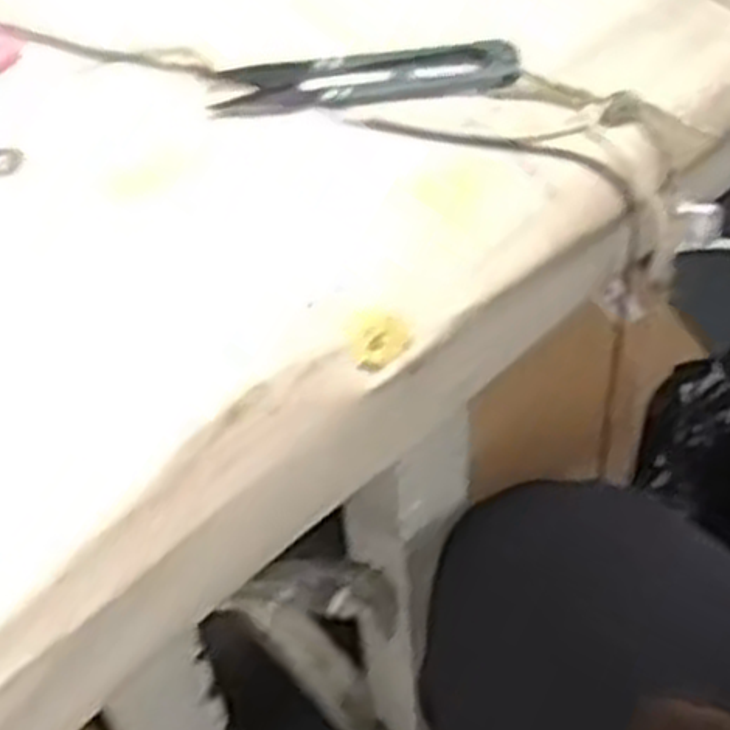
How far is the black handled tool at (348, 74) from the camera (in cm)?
40.5
